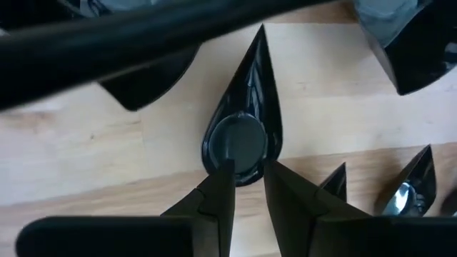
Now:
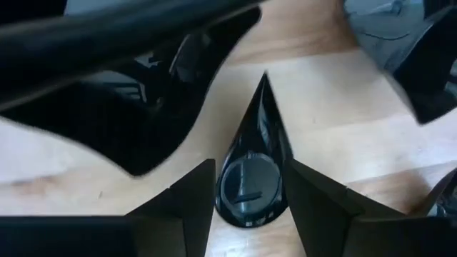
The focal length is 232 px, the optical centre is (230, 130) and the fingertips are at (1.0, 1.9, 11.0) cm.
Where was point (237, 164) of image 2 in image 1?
[227, 119]
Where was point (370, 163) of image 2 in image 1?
[353, 137]
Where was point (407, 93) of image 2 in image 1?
[394, 70]
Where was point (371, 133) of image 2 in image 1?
[358, 107]
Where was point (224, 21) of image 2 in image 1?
out of view
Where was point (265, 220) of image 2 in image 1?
[251, 179]
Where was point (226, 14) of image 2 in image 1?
out of view
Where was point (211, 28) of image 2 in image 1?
out of view
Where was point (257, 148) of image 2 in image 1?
[246, 108]
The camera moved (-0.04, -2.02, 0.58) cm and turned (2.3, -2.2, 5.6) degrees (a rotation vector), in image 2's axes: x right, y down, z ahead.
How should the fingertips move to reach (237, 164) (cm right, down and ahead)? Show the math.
In image 1: (227, 119)
Lens distortion: small
Corrected for the turn = (227, 119) rotated by (-2.3, 2.2, -5.6) degrees = (235, 128)
Parallax in y = 128 - 164 = -36 px
Pixels from centre = 128 - 130 = -2 px
Depth = (focal length · move down - pixels from centre · move ahead) / parallax = (232 · (-2.02) - (-2) · 0.58) / (-36) = (-468.64 - (-1.16)) / (-36) = -467.48 / (-36) = 13.0 cm
Right of the camera = (x - centre x) · depth / focal length = (237 - 230) · 13.0 / 232 = 0.4 cm
Down from the camera = (y - centre y) · depth / focal length = (164 - 130) · 13.0 / 232 = 1.9 cm
From the fingertips = (right, down, depth) - fingertips = (0.4, 1.9, 13.0) - (1.0, 1.9, 11.0) = (-0.6, 0.0, 2.0) cm
Between the fingers? no
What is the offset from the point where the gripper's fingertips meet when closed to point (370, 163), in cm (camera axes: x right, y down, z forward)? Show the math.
In image 1: (353, 137)
Lens distortion: small
Corrected for the turn = (353, 137) rotated by (-2.3, 2.2, -5.6) degrees = (365, 134)
Parallax in y = 134 - 163 = -29 px
Pixels from centre = 134 - 130 = 4 px
Depth = (focal length · move down - pixels from centre · move ahead) / parallax = (232 · (-2.02) - 4 · 0.58) / (-29) = (-468.64 - 2.32) / (-29) = -470.96 / (-29) = 16.2 cm
Right of the camera = (x - centre x) · depth / focal length = (370 - 230) · 16.2 / 232 = 9.8 cm
Down from the camera = (y - centre y) · depth / focal length = (163 - 130) · 16.2 / 232 = 2.3 cm
From the fingertips = (right, down, depth) - fingertips = (9.8, 2.3, 16.2) - (1.0, 1.9, 11.0) = (8.8, 0.4, 5.2) cm
Between the fingers? no
